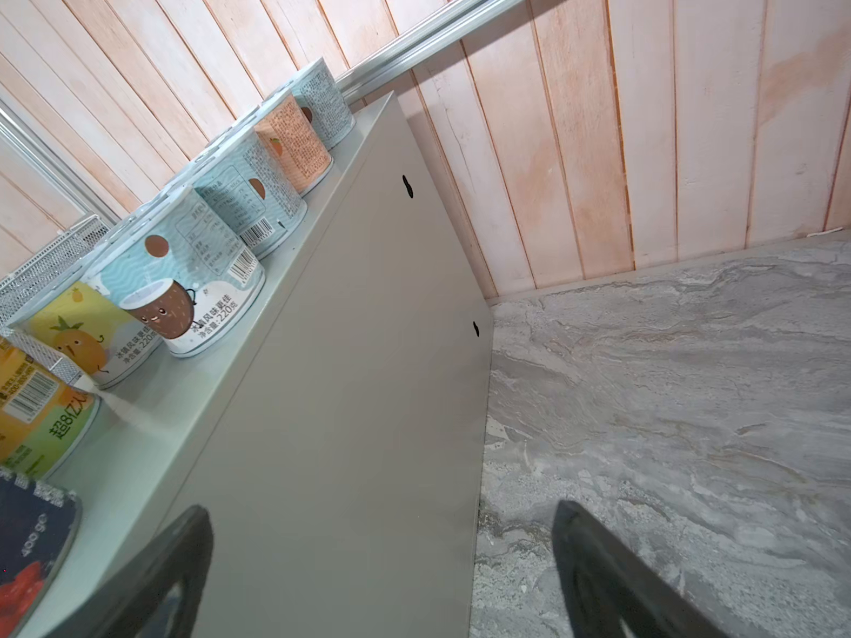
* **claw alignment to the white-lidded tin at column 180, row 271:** left by 10 centimeters / up by 3 centimeters
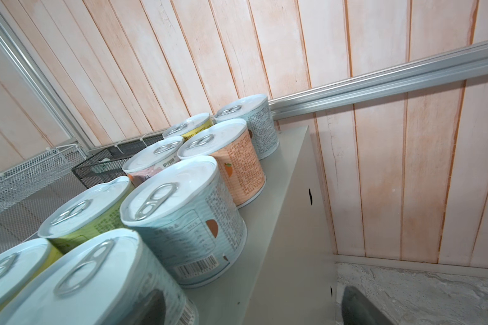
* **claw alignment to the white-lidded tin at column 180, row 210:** left by 4 centimeters / up by 2 centimeters
